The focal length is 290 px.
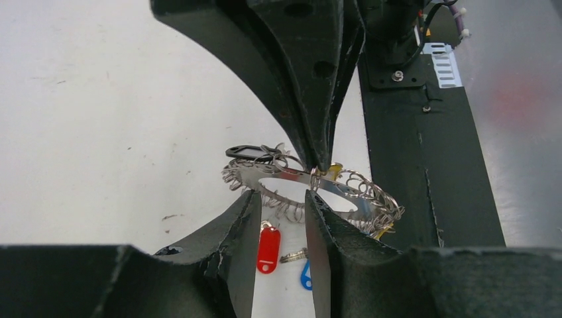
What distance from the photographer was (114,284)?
31mm

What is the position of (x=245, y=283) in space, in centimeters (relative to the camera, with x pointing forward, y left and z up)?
(9.5, 1.3, -4.0)

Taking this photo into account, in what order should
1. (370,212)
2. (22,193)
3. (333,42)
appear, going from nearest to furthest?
(333,42) < (370,212) < (22,193)

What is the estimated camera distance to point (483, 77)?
36.0 cm

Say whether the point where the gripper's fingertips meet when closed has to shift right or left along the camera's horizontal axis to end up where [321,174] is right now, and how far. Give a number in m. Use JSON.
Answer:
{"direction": "right", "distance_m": 0.023}

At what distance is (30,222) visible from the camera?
1.082ft

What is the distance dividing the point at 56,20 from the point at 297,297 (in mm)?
527

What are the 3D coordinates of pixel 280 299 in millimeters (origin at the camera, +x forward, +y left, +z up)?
(287, 5, -138)

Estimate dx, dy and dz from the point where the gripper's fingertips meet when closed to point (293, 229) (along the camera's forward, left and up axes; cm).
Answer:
(16.0, -1.1, -5.4)

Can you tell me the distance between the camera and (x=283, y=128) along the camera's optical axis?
0.137 m

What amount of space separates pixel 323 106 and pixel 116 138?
33.1cm

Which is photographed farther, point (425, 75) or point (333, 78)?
point (425, 75)

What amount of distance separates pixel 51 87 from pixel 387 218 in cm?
46.2

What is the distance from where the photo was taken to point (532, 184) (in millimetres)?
310

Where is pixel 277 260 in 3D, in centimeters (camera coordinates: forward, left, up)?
(29.4, 0.8, -10.0)

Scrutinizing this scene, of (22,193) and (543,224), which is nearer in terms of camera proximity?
(543,224)

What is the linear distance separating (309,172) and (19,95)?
45.3 cm

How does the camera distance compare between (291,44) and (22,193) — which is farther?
(22,193)

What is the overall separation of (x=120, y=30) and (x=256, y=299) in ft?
1.372

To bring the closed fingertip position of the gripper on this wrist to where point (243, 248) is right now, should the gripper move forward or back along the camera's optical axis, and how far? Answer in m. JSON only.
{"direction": "back", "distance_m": 0.060}

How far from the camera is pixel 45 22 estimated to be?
17.18 inches

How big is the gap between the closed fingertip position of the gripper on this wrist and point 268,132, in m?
0.208

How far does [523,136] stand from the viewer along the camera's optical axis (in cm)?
33.0

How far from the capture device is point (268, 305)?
0.938 feet

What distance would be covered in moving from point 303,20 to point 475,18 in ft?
1.436

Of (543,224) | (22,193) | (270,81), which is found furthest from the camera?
(22,193)

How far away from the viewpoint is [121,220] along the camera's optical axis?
32.4 centimetres
